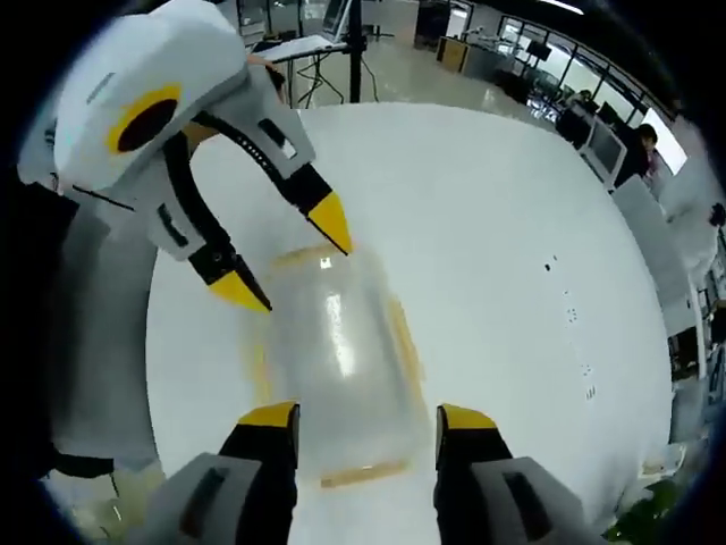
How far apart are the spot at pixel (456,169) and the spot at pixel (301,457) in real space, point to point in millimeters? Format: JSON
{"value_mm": 464}
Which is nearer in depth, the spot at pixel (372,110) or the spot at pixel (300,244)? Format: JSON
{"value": "spot at pixel (300,244)"}
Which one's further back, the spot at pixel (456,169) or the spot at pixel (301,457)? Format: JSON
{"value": "spot at pixel (456,169)"}
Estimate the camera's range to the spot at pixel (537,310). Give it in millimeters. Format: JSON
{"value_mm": 259}
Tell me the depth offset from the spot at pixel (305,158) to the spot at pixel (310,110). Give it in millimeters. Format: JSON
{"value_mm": 322}
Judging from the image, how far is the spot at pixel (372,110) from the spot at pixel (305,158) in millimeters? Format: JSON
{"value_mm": 473}
